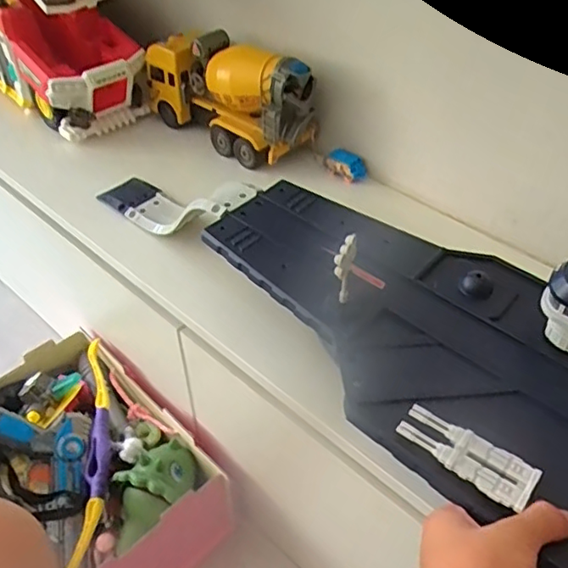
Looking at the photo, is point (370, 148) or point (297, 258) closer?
point (297, 258)

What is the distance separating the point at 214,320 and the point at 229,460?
0.605 ft

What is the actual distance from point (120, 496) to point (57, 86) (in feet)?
1.720

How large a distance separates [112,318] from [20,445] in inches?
8.45

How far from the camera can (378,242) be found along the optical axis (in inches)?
21.29

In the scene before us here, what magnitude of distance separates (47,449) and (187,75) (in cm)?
51.5

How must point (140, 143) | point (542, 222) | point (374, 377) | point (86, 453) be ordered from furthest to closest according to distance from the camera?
point (140, 143) → point (86, 453) → point (542, 222) → point (374, 377)

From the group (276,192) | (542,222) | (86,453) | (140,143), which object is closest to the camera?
(276,192)

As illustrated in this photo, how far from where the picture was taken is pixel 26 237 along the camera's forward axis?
1070 mm

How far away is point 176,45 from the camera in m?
0.781

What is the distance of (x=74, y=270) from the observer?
3.705ft

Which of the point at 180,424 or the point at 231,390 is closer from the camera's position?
the point at 180,424

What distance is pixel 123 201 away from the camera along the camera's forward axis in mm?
710

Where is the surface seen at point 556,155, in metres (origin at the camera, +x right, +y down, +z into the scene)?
(0.293, -0.138, 0.632)

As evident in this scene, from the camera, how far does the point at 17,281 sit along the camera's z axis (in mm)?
1118

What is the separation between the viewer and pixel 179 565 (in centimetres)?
71.8

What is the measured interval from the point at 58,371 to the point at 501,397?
2.083 ft

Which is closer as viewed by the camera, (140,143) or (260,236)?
(260,236)

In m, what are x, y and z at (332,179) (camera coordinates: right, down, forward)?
(0.064, -0.138, 0.773)

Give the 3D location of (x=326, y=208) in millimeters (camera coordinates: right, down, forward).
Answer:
(42, -73, 571)

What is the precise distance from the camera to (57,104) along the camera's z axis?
2.511 ft

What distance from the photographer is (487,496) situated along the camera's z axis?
362 millimetres

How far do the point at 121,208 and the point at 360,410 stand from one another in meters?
0.424
